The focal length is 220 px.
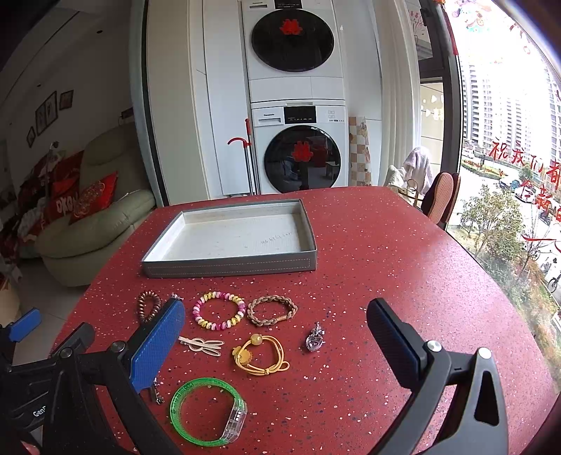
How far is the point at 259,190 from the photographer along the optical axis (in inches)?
54.28

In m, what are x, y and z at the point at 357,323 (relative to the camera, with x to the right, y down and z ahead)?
(0.099, 0.101, 0.231)

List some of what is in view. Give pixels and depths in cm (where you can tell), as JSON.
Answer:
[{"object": "braided bracelet", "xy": [272, 310]}, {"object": "yellow hair tie", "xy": [261, 355]}, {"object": "red speckled table", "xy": [403, 266], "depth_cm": 30.4}, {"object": "silver pendant", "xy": [315, 338], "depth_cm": 21.7}, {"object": "green bangle", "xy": [209, 410]}, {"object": "grey tray", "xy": [231, 267], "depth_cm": 31.8}]

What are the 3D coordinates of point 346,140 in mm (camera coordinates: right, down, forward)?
(461, -636, 1236)

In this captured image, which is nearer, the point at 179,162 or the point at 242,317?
the point at 242,317

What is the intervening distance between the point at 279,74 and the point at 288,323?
1.331 m

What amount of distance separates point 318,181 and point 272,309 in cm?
124.3

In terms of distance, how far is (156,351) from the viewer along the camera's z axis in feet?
0.235

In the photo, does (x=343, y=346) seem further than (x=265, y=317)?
No

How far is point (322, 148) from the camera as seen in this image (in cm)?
126.4

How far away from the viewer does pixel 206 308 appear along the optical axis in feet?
0.896

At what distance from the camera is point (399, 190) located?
822 millimetres

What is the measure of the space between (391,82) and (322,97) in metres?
0.449

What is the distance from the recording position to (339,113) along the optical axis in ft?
3.741

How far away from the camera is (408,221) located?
42.3 cm

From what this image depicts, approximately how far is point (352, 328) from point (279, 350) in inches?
3.49

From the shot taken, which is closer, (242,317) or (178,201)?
(242,317)

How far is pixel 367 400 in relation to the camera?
0.147 metres
